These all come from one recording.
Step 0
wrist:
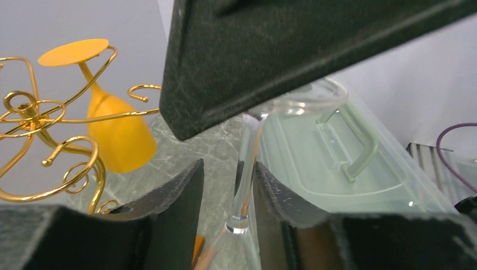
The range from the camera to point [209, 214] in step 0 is 500 mm.
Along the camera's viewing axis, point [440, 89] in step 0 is 518 mm out.
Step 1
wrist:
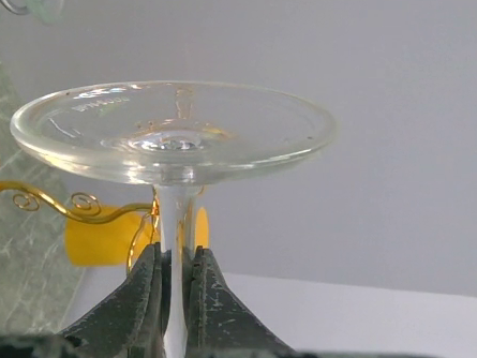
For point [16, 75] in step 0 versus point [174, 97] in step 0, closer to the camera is point [174, 97] in step 0.
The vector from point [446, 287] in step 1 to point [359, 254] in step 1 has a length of 186 mm.
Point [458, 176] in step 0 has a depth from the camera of 531 mm.
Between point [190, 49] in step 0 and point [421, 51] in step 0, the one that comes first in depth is point [190, 49] in step 0.
